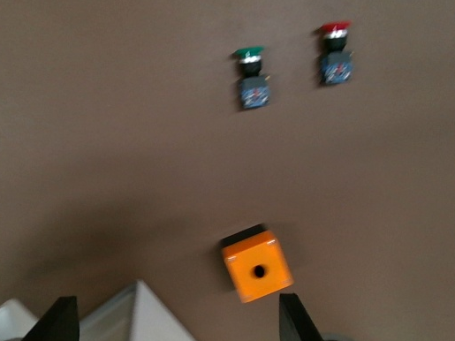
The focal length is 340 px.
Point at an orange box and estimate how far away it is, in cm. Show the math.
Position in the image: (255, 262)
Edge pixels: (243, 230), (268, 293)
Size in the image = sqrt((268 - 243)^2 + (293 - 230)^2) = 68 px
Actual size ≈ 9.8 cm
Depth = focal length * actual size / size in the image = 340 * 9.8 / 68 = 49.0 cm
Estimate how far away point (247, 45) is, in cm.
46.7
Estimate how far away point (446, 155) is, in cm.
52.6
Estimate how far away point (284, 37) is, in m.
0.47
